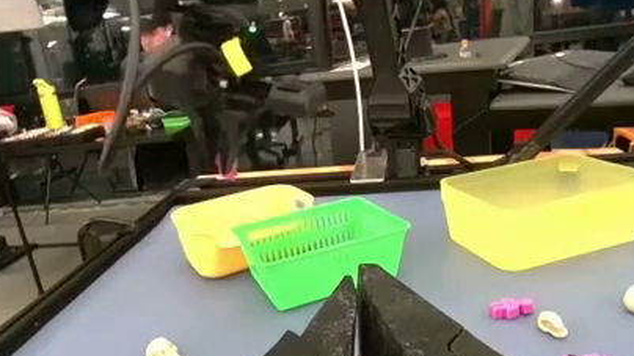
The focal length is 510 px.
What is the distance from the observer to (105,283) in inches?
21.87

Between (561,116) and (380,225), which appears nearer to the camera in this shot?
(380,225)

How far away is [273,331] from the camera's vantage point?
1.422ft

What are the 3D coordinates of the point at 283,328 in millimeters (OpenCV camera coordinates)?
(-30, 132, 438)

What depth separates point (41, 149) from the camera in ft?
7.155

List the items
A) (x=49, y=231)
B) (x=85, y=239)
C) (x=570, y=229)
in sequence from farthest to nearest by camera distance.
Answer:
(x=49, y=231)
(x=85, y=239)
(x=570, y=229)

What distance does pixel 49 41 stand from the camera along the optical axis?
3304mm

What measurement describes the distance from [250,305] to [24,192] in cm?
363.0

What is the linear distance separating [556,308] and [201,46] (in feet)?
1.169

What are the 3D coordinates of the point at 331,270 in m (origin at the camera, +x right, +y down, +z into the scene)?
(0.013, 0.085, 0.464)

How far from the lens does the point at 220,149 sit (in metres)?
0.473

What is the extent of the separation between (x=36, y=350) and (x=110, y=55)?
324.3 centimetres

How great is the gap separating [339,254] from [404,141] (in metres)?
0.329

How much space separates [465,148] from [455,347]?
1066mm

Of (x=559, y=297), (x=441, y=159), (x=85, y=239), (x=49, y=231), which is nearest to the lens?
(x=559, y=297)

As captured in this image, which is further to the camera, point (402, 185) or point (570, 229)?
point (402, 185)

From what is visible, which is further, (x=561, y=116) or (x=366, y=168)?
(x=366, y=168)

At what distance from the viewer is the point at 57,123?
2.391 metres

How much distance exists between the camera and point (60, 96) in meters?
2.475

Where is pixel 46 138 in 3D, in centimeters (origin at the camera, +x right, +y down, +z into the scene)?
(-118.8, -17.2, 217.6)

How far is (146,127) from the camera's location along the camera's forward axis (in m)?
2.191

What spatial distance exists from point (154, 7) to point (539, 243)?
393 millimetres

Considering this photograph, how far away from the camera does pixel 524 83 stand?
1052 mm
